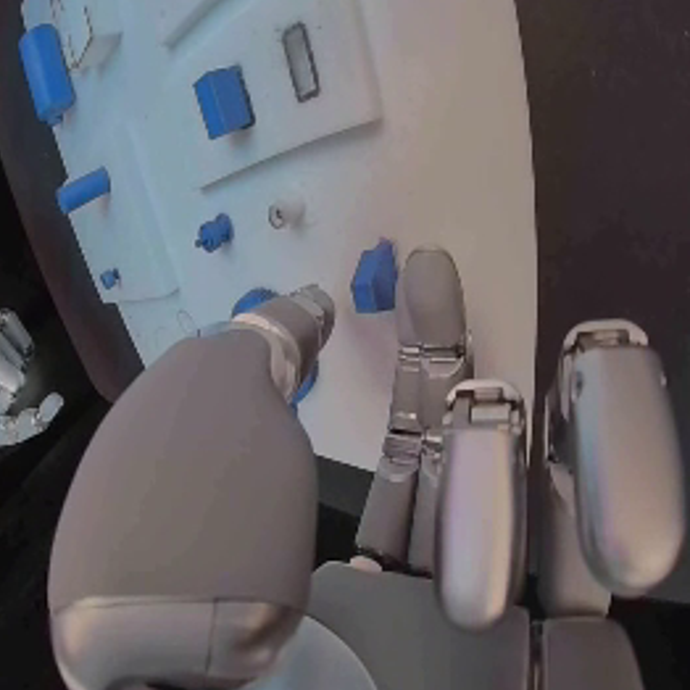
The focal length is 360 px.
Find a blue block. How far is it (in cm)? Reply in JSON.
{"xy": [222, 96], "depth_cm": 12.8}
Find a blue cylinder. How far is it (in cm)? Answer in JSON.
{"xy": [96, 183], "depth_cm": 21.0}
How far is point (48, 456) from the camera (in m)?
1.102
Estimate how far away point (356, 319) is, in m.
0.177
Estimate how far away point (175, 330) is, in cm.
28.9
